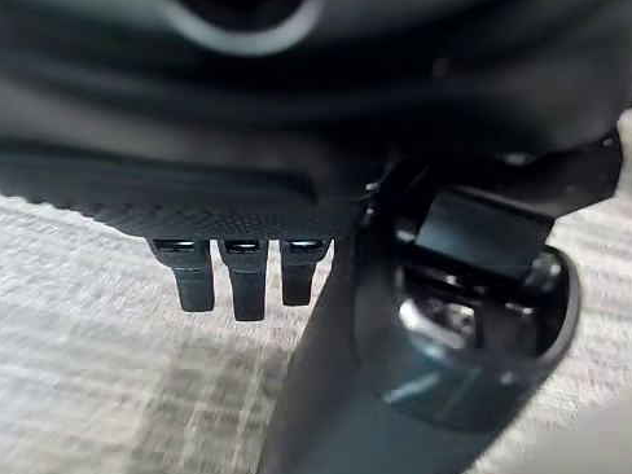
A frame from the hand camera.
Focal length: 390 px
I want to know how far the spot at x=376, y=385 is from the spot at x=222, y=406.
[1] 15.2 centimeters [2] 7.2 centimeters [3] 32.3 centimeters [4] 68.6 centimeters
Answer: 1
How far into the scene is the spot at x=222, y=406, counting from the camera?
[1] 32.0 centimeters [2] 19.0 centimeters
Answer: 2
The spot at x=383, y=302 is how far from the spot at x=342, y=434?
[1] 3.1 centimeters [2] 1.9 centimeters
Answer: 1
